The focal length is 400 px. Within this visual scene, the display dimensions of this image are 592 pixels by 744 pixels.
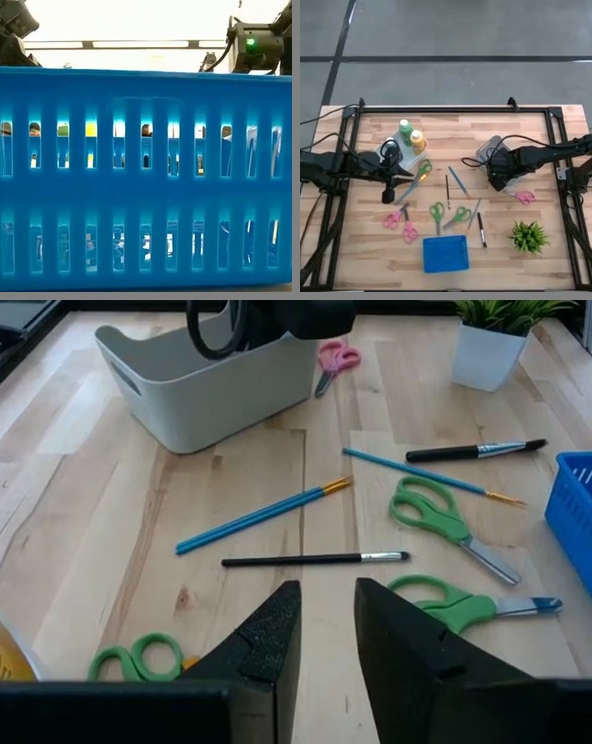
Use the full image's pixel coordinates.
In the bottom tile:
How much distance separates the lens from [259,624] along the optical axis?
7.7cm

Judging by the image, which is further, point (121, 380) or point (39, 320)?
point (39, 320)

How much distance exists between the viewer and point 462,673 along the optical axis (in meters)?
0.059

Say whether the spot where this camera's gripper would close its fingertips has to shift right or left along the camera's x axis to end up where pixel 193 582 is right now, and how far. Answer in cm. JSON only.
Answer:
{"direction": "left", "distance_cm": 8.3}

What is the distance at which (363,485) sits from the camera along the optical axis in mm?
357

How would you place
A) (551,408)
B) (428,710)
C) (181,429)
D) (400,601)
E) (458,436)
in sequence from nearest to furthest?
1. (428,710)
2. (400,601)
3. (181,429)
4. (458,436)
5. (551,408)

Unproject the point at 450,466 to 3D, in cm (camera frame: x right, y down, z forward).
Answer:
(14.5, -5.3, 37.5)

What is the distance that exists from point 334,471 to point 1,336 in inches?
17.66

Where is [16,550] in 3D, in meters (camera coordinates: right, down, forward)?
(-0.219, 0.022, 0.308)

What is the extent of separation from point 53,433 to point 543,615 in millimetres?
465

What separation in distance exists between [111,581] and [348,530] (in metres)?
0.184

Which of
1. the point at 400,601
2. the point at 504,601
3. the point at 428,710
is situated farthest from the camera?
the point at 504,601

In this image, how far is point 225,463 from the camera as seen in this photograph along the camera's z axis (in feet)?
1.228

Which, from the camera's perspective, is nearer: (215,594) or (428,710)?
(428,710)

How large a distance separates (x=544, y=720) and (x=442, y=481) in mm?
344

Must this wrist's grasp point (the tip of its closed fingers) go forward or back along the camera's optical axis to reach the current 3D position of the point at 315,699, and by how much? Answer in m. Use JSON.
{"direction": "forward", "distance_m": 0.128}

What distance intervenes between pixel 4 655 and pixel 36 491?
0.692 feet

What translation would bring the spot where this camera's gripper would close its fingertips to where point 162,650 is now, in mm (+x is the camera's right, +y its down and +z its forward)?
(-95, 63, 146)

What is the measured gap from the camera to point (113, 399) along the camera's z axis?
0.445 metres

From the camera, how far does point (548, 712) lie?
3.7 centimetres

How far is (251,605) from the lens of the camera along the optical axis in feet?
0.915

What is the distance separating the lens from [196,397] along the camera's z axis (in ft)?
1.120

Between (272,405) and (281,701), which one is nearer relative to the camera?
(281,701)

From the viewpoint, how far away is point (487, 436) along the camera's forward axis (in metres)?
0.406

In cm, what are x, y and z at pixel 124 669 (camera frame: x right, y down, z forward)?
(-10.6, 9.1, 24.4)

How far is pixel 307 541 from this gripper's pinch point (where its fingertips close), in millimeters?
206
